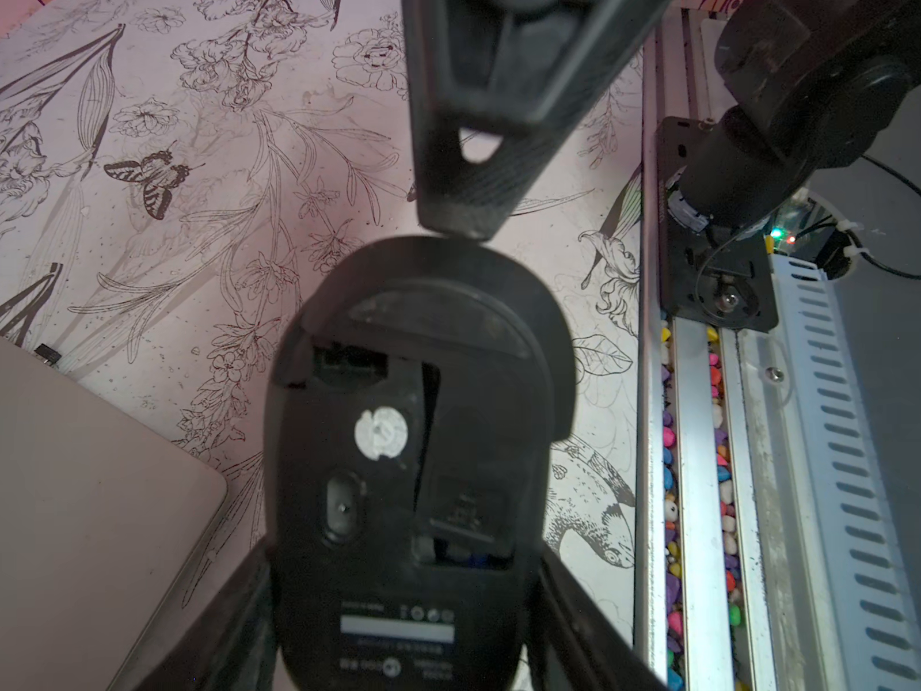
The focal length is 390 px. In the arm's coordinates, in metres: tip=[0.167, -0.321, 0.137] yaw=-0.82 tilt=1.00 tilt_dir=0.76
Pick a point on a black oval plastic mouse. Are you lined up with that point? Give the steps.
Black oval plastic mouse: at (414, 455)
Going straight down, the gripper lands at: (404, 558)
Gap right in the image: about 0.003 m
Gap up in the image: about 0.015 m
Image right, in the arm's axes = (cos(yaw), sin(yaw)) = (cos(-0.82), sin(-0.82)) = (0.682, -0.731)
Image up, in the arm's axes = (-sin(yaw), cos(yaw)) = (0.731, 0.682)
Move = gap right * image right + gap up * image up = 0.003 * (0.682, -0.731) + 0.015 * (0.731, 0.682) = (0.013, 0.008) m
Goal = tip + move = (0.167, -0.321) + (0.013, 0.008) = (0.180, -0.313) m
Distance to move = sqrt(0.013^2 + 0.008^2) = 0.015 m
Lined up (within 0.02 m)? 0.015 < 0.02, so yes
